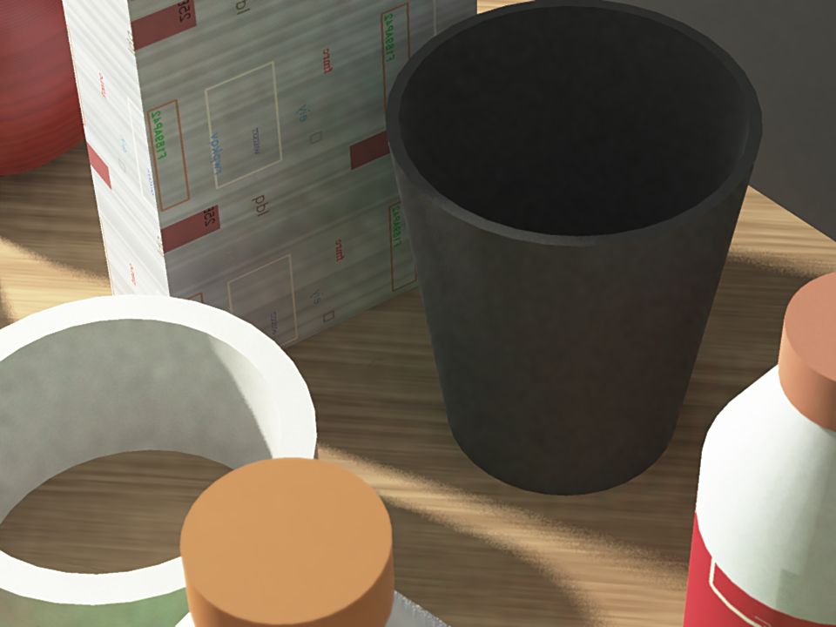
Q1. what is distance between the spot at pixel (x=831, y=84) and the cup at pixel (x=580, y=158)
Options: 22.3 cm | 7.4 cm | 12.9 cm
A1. 7.4 cm

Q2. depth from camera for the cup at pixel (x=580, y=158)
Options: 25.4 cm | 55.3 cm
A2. 55.3 cm

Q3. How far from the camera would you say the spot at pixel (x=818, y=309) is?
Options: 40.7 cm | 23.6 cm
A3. 40.7 cm

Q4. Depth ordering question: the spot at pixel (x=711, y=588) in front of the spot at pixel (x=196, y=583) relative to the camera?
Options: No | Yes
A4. No

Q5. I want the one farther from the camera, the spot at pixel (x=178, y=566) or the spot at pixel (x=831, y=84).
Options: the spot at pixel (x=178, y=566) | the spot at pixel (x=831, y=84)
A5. the spot at pixel (x=831, y=84)

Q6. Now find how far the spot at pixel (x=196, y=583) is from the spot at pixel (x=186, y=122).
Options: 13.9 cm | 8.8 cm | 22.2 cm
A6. 22.2 cm

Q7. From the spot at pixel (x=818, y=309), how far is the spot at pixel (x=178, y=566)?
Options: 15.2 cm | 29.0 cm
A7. 15.2 cm

